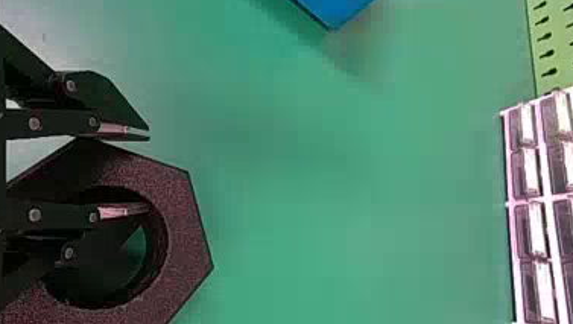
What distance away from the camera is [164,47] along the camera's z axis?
222 mm

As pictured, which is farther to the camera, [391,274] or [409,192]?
[409,192]

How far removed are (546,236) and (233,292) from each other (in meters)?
0.410

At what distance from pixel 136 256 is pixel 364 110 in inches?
9.65

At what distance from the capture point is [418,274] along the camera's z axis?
1.059 ft

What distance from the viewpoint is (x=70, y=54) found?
0.613 ft

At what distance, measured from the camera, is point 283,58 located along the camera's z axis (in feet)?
0.932

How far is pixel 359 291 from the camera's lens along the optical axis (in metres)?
0.273

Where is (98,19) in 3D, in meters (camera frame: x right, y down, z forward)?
(-0.116, -0.088, 0.201)

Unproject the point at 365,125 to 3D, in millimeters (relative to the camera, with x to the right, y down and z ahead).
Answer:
(78, -36, 329)

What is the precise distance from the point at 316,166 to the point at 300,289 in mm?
99

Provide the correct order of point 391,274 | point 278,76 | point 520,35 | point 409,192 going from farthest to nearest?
point 520,35 > point 409,192 > point 391,274 > point 278,76

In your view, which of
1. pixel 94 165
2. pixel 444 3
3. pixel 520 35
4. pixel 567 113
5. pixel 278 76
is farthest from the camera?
pixel 520 35

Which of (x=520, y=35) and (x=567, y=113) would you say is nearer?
(x=567, y=113)

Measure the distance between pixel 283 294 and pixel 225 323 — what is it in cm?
4.7

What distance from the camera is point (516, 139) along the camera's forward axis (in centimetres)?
48.8

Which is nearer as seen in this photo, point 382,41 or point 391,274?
point 391,274

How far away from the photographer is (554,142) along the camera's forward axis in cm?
44.7

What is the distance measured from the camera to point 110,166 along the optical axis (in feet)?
0.457

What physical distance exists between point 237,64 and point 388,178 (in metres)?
0.183

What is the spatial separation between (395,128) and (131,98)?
264 millimetres

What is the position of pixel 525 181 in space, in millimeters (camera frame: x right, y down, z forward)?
(328, 27, 452)

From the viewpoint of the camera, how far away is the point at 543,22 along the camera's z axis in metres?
0.723
